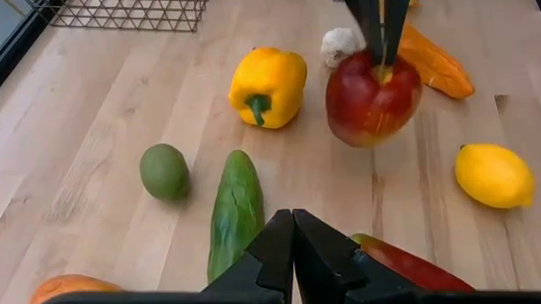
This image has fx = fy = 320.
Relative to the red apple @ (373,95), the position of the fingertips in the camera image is lower.
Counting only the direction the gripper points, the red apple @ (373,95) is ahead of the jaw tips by 6.2 in.
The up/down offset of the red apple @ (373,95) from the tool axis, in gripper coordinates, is 1.1 in up.
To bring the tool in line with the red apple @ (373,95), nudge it right.
